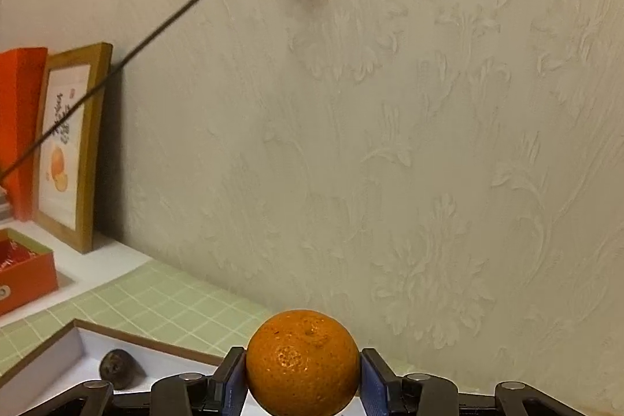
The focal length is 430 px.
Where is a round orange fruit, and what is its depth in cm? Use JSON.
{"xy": [302, 356], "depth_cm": 12.3}
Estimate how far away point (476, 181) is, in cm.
38.2
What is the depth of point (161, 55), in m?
0.562
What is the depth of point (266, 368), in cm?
12.4
